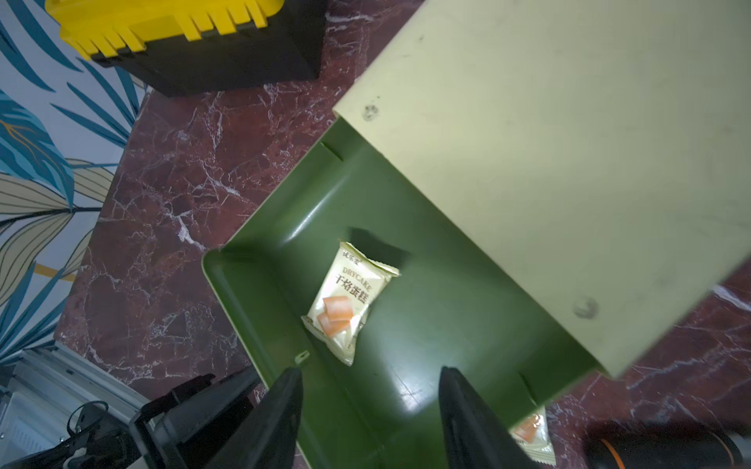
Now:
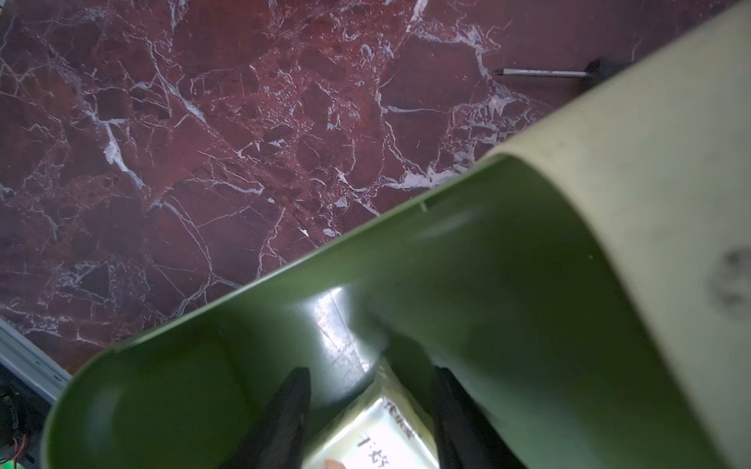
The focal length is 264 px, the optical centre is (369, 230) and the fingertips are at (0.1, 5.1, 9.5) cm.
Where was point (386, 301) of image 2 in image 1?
[340, 216]
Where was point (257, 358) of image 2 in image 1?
[283, 271]
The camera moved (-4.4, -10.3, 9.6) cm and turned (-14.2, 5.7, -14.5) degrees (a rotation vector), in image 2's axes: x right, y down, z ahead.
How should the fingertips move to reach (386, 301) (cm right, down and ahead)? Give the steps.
Match in image 1: (340, 216)
Lens distortion: small
With the camera's turn undone = (340, 216) rotated by (14.2, -5.7, 14.5) degrees = (324, 137)
Shift in y = 137 − 301 = -164 px
Pixels from centre = 137 − 230 = -93 px
Depth = (focal length × move down − pixels from centre × move ahead) / shift = (264 × (-10.3) − (-93) × 9.6) / (-164) = (-2719.2 − (-892.8)) / (-164) = -1826.4 / (-164) = 11.1 cm
Right of the camera ≈ 0.7 cm
Down from the camera ≈ 2.8 cm
From the fingertips = (right, down, depth) − fingertips = (0.7, 2.8, 11.1) − (0.1, 5.1, 9.5) = (0.6, -2.3, 1.6) cm
Between the fingers? no
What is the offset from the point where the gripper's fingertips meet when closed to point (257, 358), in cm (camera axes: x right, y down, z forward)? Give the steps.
Match in image 1: (283, 271)
Lens distortion: small
With the camera's turn undone = (283, 271) rotated by (14.2, -5.7, 14.5) degrees = (253, 179)
Shift in y = 179 − 358 = -179 px
Pixels from centre = 179 − 230 = -51 px
Depth = (focal length × move down − pixels from centre × move ahead) / shift = (264 × (-10.3) − (-51) × 9.6) / (-179) = (-2719.2 − (-489.6)) / (-179) = -2229.6 / (-179) = 12.5 cm
Right of the camera ≈ -5.3 cm
Down from the camera ≈ 5.6 cm
From the fingertips = (right, down, depth) − fingertips = (-5.3, 5.6, 12.5) − (0.1, 5.1, 9.5) = (-5.4, 0.5, 3.0) cm
Between the fingers? no
